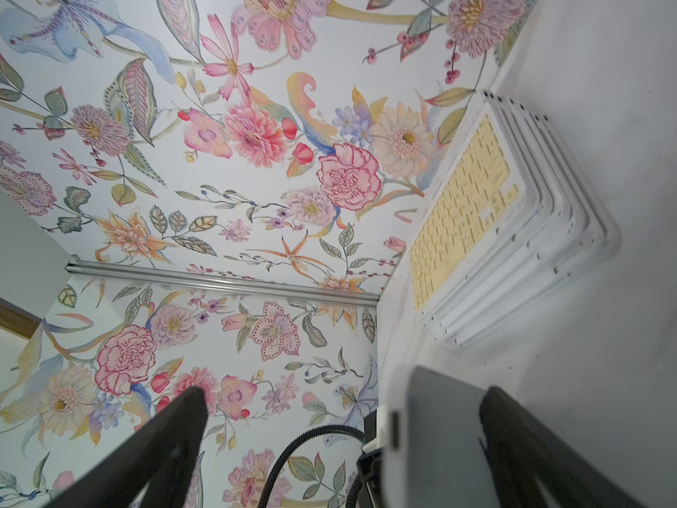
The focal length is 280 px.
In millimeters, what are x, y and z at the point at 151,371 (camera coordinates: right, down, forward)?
(-499, 292, 774)

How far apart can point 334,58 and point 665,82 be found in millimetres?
348

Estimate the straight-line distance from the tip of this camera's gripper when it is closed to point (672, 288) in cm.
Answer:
19.4

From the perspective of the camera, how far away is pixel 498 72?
0.378 metres

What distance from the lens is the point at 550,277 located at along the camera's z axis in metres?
0.223

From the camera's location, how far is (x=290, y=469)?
2.320ft

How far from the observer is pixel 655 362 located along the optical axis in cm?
16.0

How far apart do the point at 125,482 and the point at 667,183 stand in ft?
0.892

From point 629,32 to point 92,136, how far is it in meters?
0.747

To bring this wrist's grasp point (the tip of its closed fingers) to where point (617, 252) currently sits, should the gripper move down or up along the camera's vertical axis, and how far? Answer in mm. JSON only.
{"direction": "up", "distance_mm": 48}

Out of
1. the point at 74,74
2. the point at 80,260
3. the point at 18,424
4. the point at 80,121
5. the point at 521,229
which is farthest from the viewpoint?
the point at 80,260

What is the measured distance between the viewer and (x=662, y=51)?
6.70 inches

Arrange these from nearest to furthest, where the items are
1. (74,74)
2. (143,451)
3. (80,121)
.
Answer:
1. (143,451)
2. (74,74)
3. (80,121)

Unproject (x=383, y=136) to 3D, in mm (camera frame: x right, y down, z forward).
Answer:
(77, -188, 479)

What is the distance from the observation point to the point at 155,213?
0.680m

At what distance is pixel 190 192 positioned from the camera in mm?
619

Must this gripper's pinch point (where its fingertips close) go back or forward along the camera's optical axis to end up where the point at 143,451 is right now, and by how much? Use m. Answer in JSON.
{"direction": "back", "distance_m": 0.027}

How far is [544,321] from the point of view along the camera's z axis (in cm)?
24.0

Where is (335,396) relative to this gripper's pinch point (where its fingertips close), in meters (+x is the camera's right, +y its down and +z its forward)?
(-0.011, 0.319, 0.702)

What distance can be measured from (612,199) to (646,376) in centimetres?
10.6

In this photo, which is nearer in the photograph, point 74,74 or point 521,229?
point 521,229

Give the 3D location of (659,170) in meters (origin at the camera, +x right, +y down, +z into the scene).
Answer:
(0.193, -0.047, 0.166)

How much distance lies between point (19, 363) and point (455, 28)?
117.4cm

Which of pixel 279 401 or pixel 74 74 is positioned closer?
pixel 74 74

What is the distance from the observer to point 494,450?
3.58 inches

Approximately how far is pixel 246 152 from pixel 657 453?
0.582 metres

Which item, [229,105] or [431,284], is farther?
[229,105]
